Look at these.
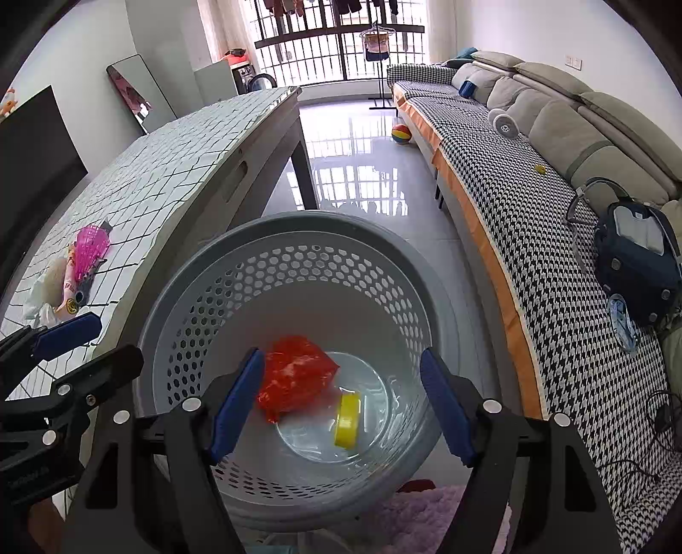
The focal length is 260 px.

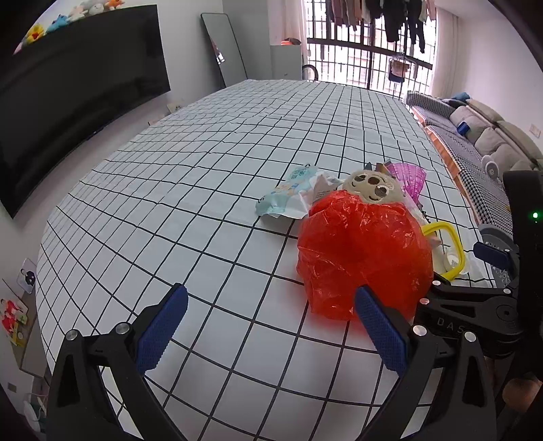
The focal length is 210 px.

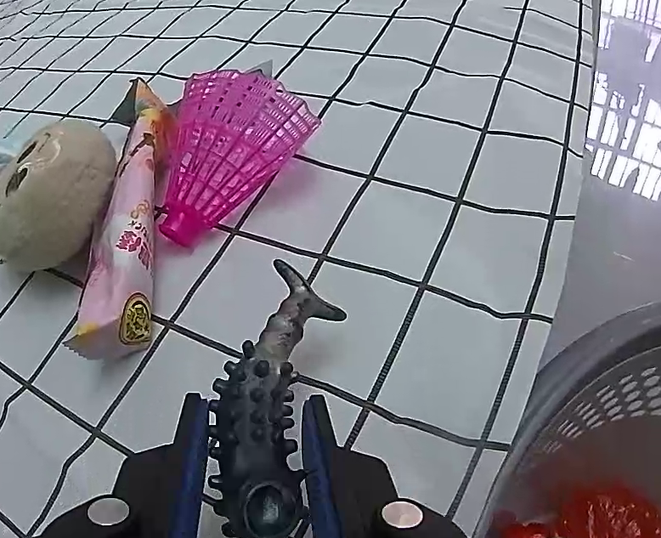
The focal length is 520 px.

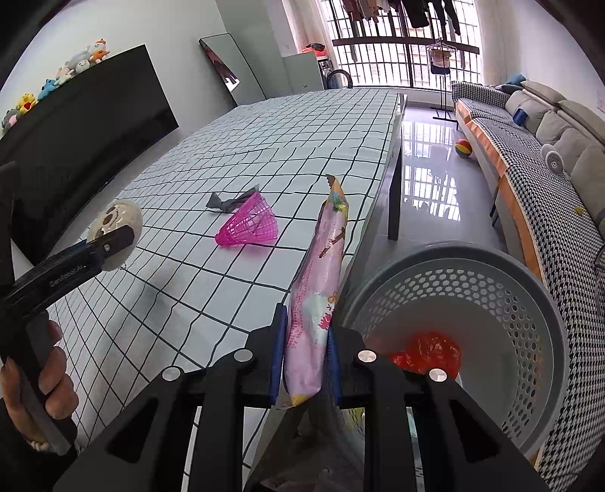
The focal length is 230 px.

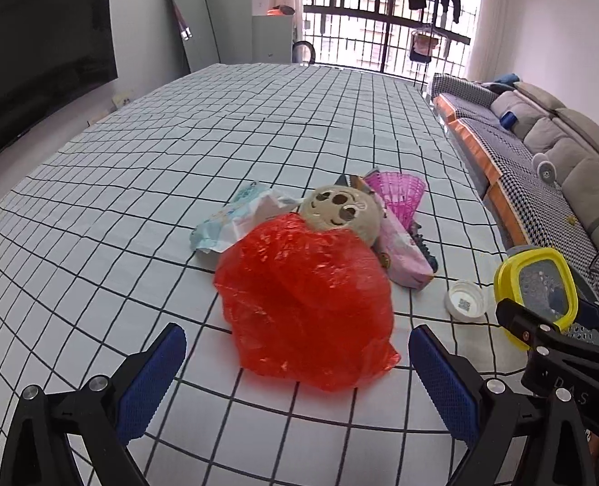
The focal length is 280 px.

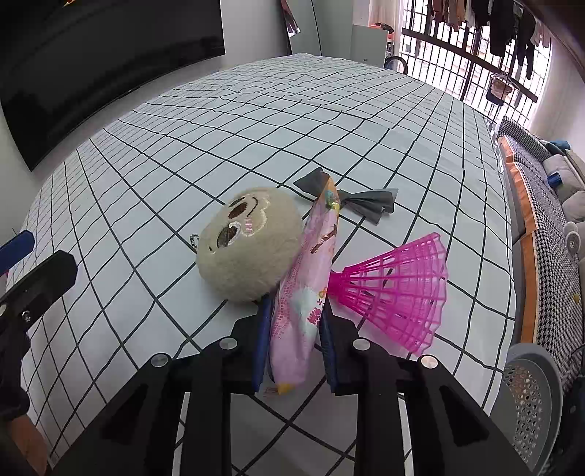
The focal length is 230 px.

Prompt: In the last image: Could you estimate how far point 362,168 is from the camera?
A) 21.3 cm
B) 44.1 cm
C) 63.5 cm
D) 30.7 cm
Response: A

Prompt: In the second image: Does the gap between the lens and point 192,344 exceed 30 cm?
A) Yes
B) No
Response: B

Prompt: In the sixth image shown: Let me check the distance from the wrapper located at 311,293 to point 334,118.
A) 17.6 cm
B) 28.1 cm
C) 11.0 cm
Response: B

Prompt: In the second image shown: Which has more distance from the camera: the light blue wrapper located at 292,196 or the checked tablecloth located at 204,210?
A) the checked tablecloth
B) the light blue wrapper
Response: A

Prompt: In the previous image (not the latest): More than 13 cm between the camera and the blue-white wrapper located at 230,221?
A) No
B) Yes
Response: B

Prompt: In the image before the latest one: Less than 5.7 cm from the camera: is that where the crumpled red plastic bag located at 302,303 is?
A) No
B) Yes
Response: A

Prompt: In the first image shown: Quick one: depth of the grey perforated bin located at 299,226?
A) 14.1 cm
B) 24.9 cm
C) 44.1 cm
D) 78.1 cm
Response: B

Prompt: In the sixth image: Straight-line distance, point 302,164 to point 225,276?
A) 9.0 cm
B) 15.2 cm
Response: B

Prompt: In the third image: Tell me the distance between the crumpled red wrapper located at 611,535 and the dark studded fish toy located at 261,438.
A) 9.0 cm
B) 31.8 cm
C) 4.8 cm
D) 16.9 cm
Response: B

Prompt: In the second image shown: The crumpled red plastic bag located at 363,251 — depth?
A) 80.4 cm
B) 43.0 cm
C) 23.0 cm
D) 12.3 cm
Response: D

